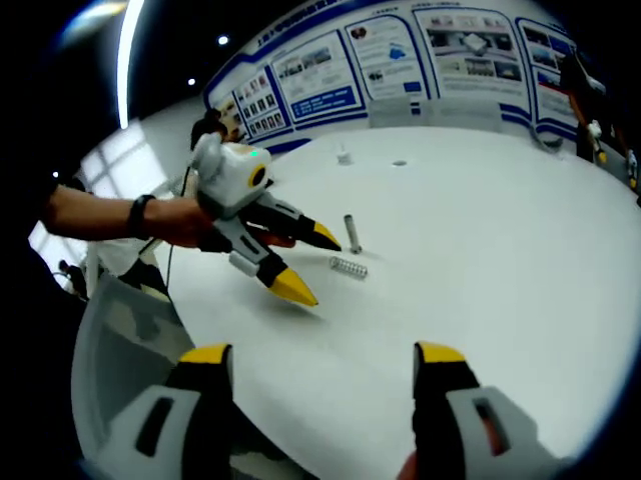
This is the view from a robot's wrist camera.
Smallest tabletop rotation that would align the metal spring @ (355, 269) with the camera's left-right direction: 37 deg
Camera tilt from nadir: 55 deg
